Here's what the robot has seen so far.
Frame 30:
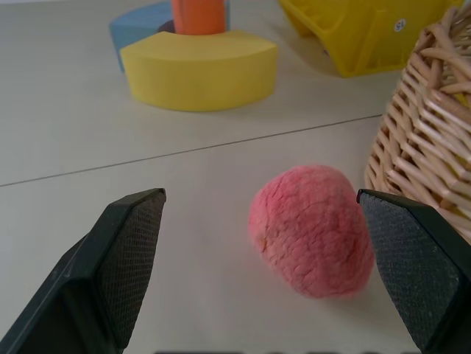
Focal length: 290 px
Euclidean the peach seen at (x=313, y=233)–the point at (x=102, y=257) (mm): 89
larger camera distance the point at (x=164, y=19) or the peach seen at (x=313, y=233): point at (x=164, y=19)
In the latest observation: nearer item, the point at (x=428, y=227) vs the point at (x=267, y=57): point at (x=428, y=227)
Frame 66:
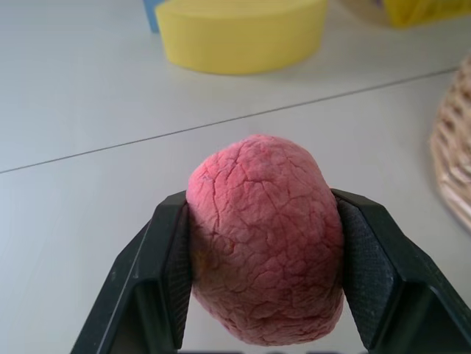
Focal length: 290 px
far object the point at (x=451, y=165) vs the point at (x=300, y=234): point at (x=451, y=165)
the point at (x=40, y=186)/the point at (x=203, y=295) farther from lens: point at (x=40, y=186)
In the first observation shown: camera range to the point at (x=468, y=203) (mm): 125
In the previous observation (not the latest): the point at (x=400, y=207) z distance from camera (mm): 78
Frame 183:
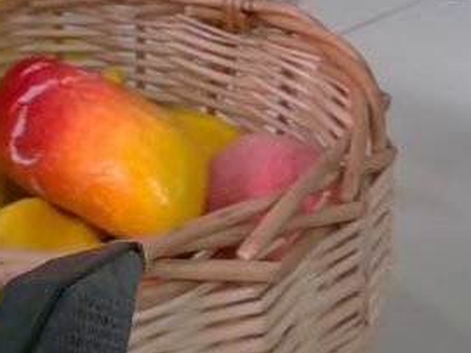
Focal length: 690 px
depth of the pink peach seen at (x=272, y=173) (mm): 230
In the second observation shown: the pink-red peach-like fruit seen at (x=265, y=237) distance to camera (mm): 71
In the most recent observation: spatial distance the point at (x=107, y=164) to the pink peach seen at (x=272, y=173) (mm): 54
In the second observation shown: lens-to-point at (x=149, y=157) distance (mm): 209
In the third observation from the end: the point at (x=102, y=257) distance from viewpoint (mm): 60
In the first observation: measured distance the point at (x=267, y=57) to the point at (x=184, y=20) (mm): 89
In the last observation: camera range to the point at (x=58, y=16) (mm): 301
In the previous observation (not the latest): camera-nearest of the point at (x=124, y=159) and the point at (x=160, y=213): point at (x=160, y=213)
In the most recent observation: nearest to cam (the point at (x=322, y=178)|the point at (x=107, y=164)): point at (x=322, y=178)
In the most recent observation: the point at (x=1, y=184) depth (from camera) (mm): 263
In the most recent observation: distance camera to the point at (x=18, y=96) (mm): 251
